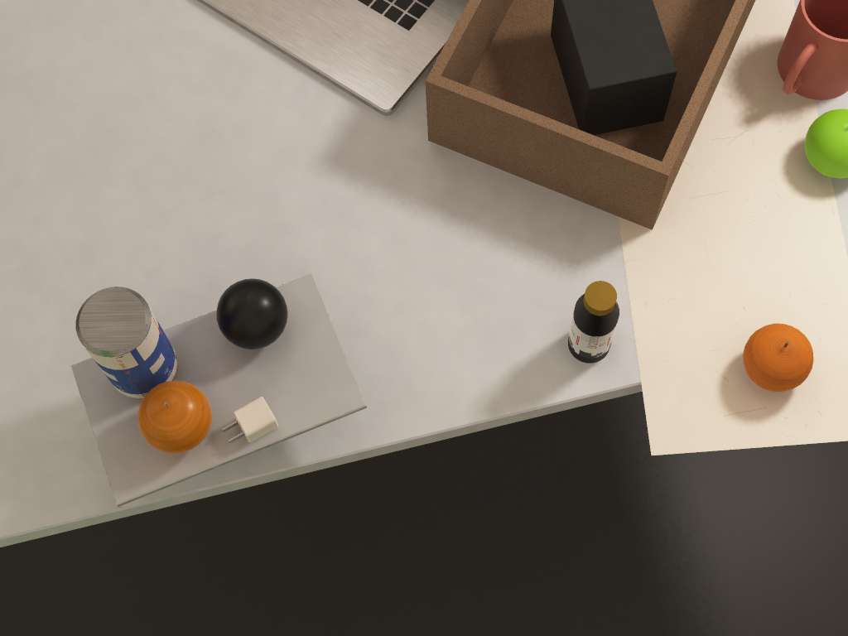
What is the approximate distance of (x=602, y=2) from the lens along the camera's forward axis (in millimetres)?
1368

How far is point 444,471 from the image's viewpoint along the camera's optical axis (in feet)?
6.647

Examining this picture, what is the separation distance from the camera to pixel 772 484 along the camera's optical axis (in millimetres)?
2004

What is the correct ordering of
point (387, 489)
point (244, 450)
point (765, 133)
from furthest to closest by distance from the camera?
1. point (387, 489)
2. point (765, 133)
3. point (244, 450)

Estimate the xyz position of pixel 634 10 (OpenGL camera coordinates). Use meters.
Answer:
(0.218, 0.319, -1.364)

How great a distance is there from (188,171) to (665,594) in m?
0.985

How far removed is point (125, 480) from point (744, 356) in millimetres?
606

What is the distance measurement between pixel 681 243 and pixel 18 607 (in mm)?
1174

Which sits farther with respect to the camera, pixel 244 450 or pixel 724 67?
pixel 724 67

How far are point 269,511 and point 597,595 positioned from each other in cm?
51.0

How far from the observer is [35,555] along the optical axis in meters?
1.995

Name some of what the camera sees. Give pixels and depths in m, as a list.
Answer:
- charger (253, 421): 1.210 m
- box (613, 62): 1.341 m

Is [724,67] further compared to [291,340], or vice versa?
[724,67]

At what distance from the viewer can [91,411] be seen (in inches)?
48.93

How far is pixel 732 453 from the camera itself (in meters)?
2.024

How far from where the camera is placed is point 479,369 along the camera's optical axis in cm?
132.9

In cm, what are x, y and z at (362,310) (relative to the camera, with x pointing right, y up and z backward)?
(-6.4, 0.8, -135.7)

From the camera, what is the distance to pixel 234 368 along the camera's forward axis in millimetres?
1255
